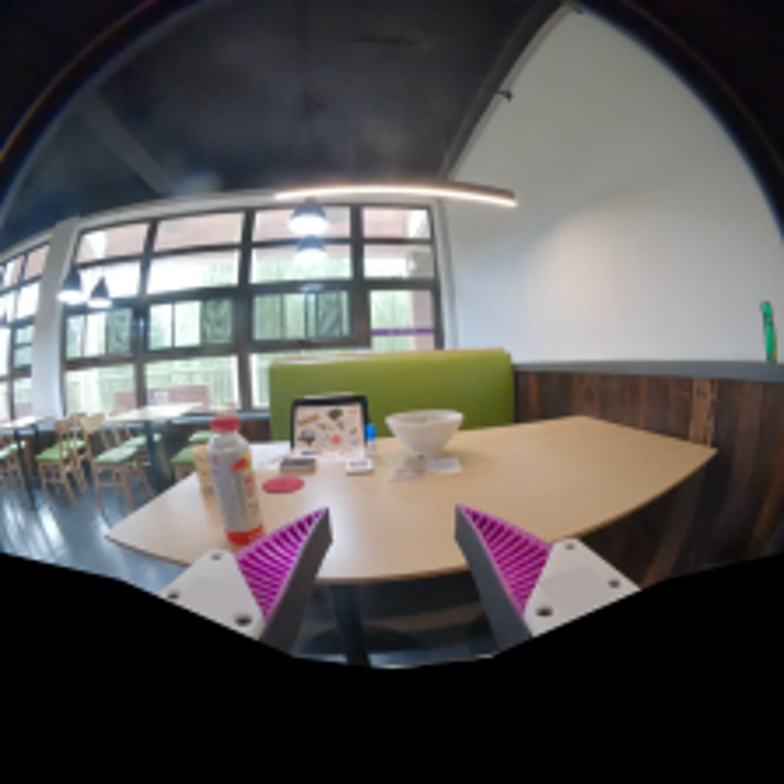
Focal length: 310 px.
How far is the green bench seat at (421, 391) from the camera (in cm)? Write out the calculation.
Actual span ≈ 127.6 cm
Opposite edges: (269, 397), (511, 389)
Span in pixels = sqrt((511 - 269)^2 + (397 - 389)^2) = 242 px
Distance = focal length * actual span / span in pixels = 310 * 127.6 / 242 = 163.5 cm
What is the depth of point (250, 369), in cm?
306.9
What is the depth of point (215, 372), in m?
2.953
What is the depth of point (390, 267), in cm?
333.5
